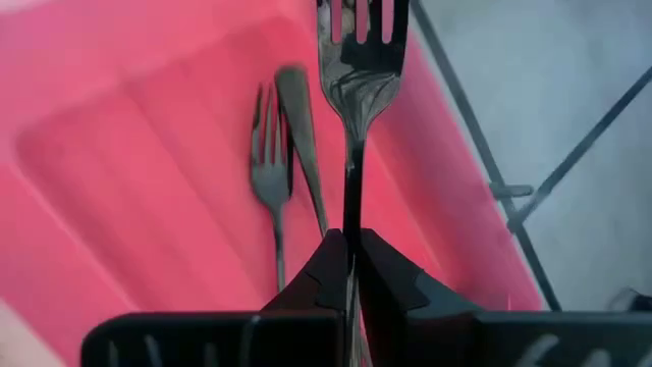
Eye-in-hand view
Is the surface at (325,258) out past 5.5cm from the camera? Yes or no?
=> Yes
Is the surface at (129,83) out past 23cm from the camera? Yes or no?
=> No
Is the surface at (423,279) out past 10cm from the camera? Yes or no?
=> No
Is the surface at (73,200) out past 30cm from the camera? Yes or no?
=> No
